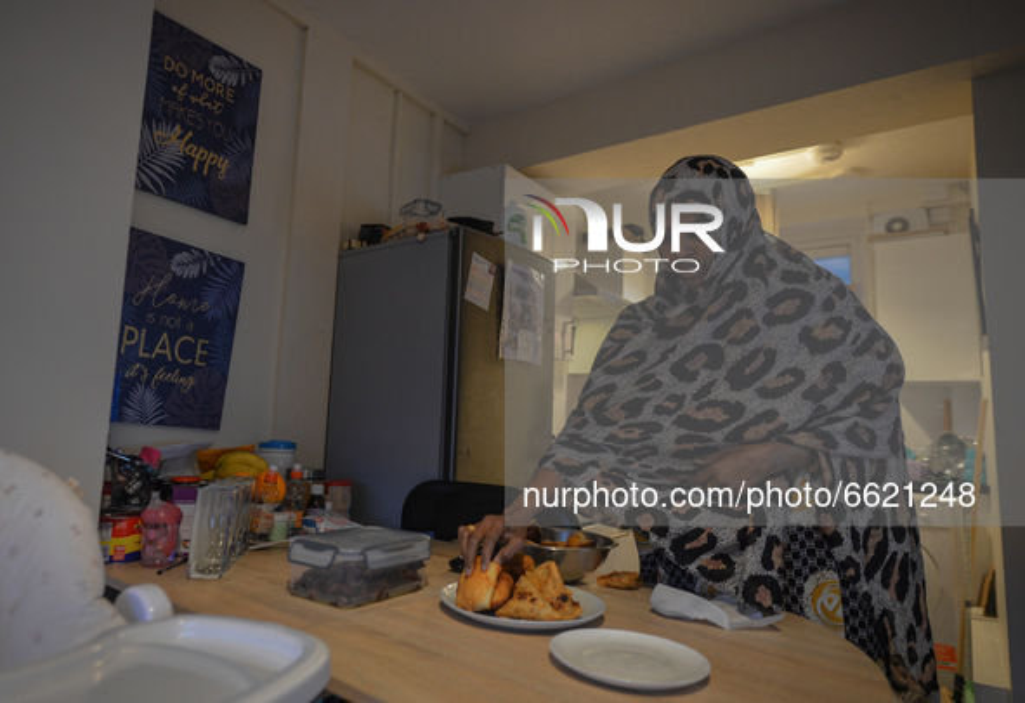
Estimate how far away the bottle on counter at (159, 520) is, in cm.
128.0
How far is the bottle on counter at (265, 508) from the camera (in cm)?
157.6
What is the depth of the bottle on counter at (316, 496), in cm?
177.4
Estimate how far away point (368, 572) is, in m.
1.015
